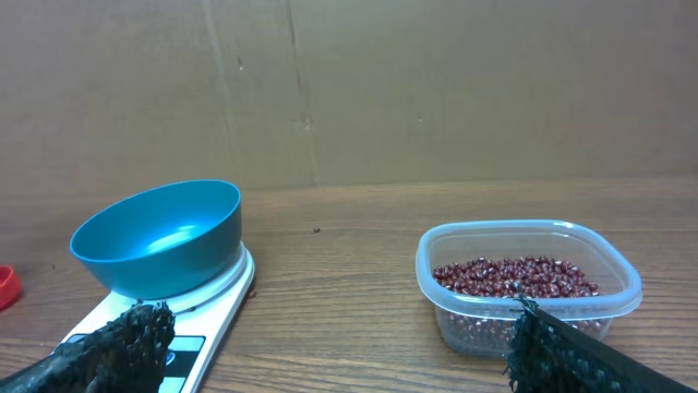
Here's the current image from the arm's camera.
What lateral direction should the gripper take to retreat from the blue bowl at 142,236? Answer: right
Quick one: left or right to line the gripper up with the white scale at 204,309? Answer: left
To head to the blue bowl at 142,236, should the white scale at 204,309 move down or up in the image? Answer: up
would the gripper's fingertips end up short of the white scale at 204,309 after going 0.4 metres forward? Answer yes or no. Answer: no
